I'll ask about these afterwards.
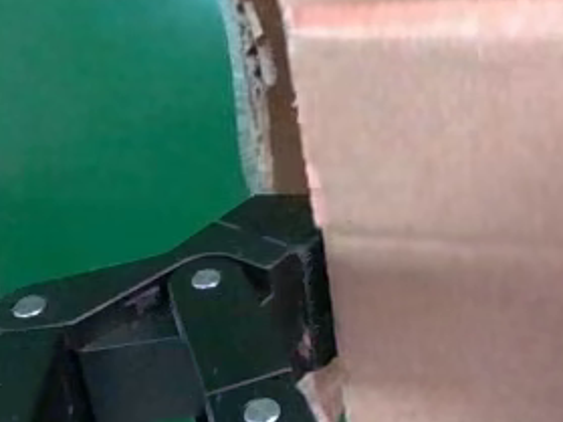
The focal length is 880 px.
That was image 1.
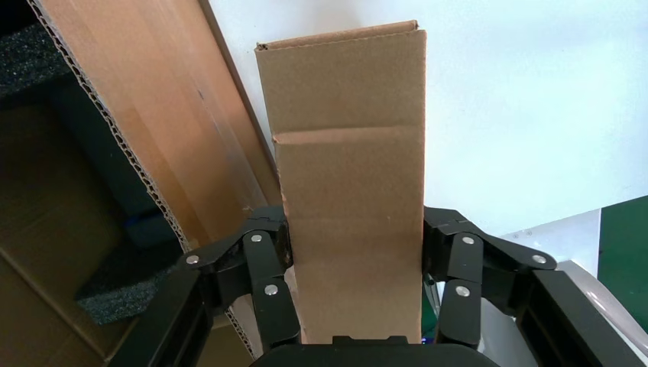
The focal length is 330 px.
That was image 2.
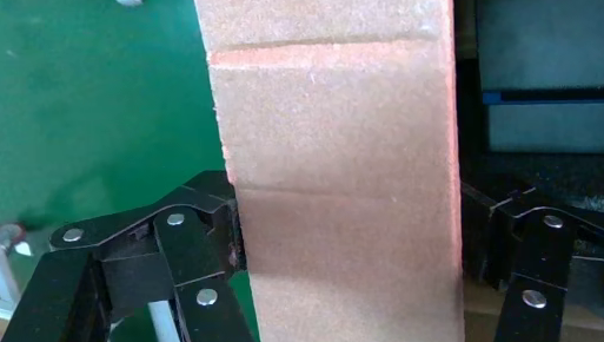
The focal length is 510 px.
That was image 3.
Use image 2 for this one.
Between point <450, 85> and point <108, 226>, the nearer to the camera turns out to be point <450, 85>.
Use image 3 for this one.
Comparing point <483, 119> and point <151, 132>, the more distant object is point <151, 132>.
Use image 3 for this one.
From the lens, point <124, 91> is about 1.33 metres away.
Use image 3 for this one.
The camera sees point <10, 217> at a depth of 1.84 metres.
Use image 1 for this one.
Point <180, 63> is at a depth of 1.34 metres.
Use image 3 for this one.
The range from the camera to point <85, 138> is 1.48 metres.
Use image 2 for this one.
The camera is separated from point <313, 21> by 0.31 metres.
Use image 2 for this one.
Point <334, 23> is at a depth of 0.32 metres.
